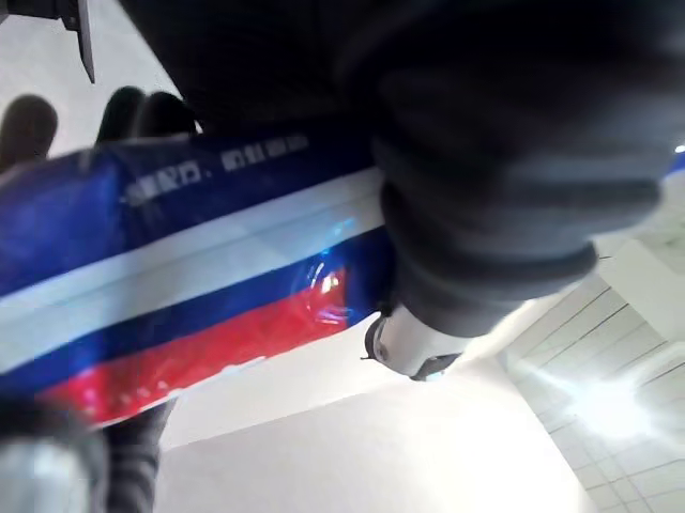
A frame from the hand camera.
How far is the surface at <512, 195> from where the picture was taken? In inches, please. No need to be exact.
approx. 2 inches
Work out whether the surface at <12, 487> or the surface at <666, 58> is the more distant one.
the surface at <12, 487>
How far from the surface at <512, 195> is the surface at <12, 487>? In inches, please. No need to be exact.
approx. 5 inches
